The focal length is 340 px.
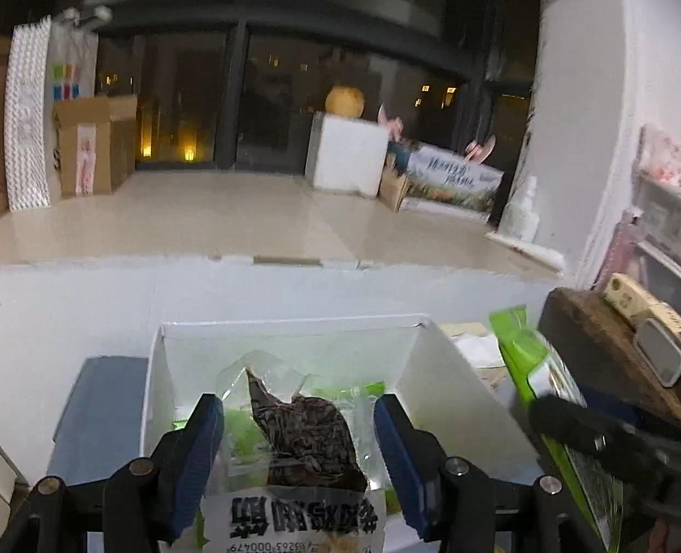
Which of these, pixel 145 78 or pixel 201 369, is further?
pixel 145 78

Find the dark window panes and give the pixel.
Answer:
(307, 73)

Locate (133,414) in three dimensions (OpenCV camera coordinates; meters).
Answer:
(-0.225, 0.148, 0.294)

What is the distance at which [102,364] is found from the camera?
1.124ft

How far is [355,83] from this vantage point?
847mm

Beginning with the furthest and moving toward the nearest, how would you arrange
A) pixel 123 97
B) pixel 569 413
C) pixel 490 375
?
pixel 123 97
pixel 490 375
pixel 569 413

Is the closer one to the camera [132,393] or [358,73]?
[132,393]

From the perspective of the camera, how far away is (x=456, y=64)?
2.783 ft

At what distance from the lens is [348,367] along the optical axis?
0.366m

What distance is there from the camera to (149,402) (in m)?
0.188

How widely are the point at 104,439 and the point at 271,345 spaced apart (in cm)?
21.0

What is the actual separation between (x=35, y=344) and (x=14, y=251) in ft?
0.472

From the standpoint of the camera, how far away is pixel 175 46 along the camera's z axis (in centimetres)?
64.4

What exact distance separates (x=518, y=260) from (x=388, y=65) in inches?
25.74

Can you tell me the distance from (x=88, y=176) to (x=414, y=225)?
0.683m

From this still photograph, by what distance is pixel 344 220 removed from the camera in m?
0.599

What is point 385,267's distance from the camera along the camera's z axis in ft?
1.525

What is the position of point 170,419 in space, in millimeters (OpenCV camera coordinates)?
(-159, 133, 265)
